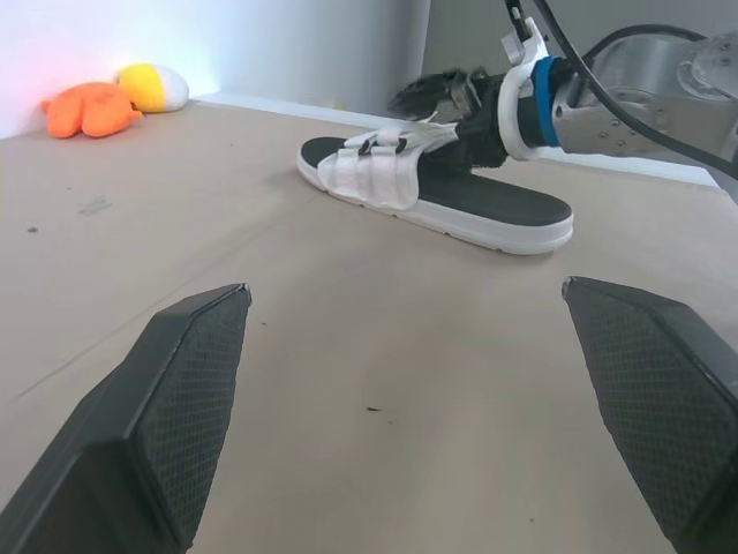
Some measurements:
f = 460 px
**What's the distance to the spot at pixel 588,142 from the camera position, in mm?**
287 millimetres

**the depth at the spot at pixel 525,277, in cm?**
31 centimetres

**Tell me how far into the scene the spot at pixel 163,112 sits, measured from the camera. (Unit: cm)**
69 centimetres

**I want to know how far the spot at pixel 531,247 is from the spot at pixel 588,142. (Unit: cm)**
8 centimetres

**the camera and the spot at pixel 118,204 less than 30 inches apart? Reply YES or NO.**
YES

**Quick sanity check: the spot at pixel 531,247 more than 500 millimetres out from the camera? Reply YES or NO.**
NO

